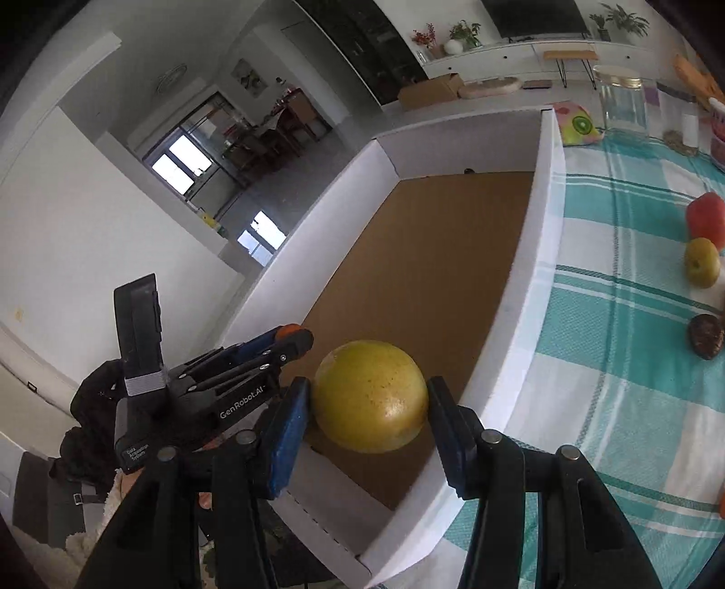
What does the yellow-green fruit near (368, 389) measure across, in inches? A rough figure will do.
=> Around 2in, I'd say.
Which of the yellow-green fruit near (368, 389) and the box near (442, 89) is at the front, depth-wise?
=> The yellow-green fruit.
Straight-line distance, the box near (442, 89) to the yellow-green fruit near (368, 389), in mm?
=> ~2775mm
